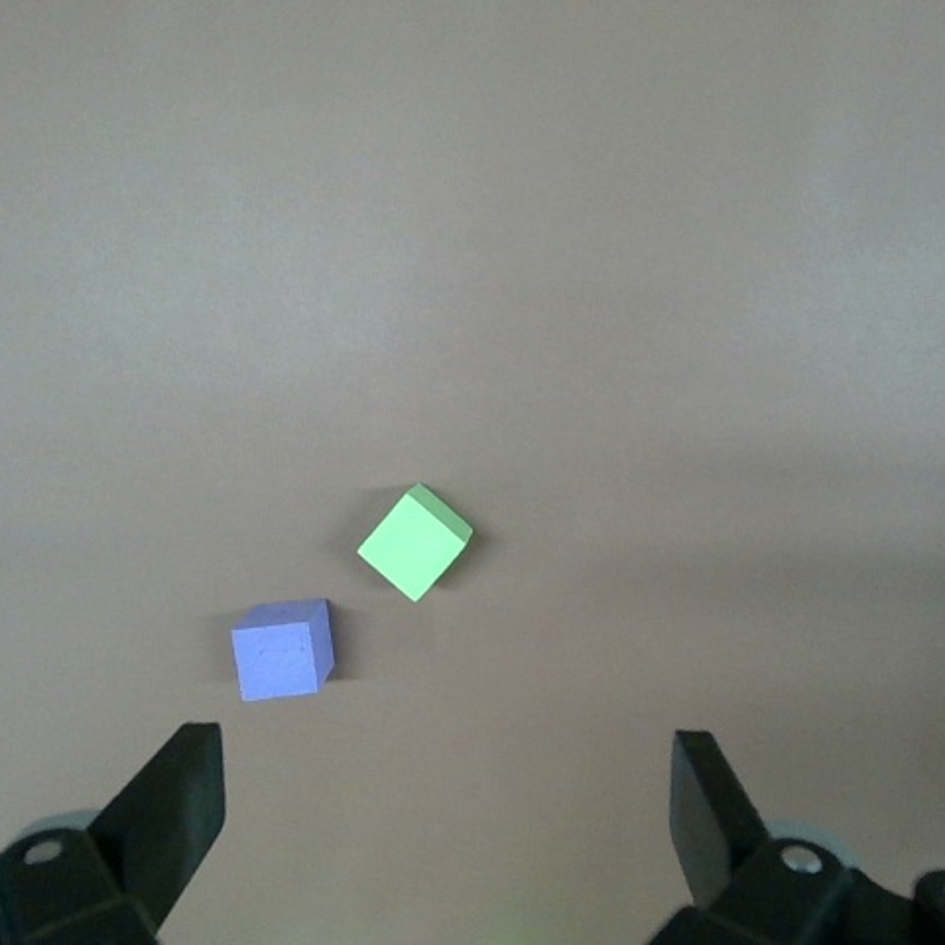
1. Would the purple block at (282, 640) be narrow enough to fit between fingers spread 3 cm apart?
No
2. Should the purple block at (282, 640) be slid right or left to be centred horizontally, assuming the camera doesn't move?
right
